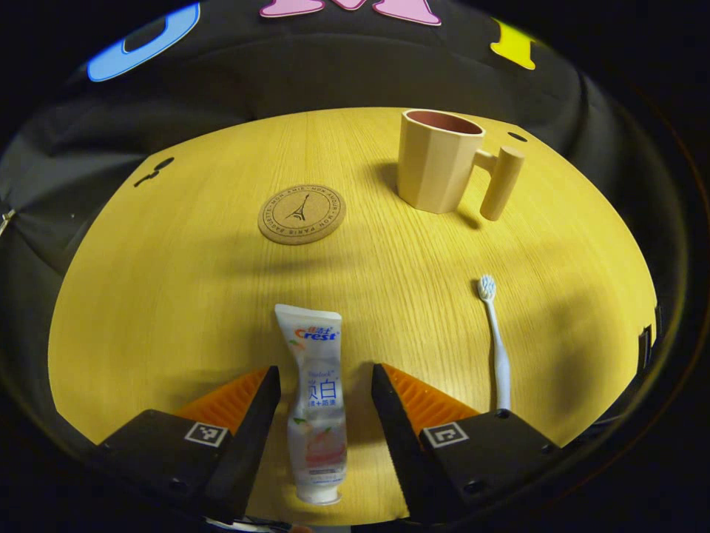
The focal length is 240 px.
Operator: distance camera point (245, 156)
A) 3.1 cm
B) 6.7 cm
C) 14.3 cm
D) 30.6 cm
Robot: D)
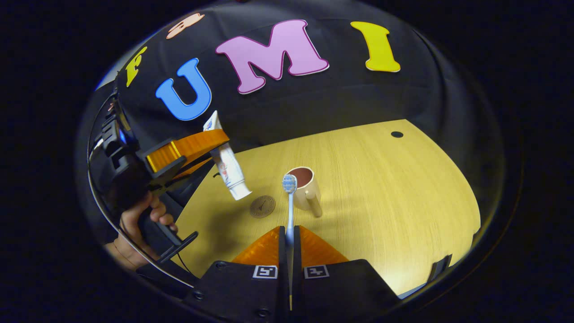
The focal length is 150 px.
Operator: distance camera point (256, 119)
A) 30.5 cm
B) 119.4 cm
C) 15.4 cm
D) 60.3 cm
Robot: D)
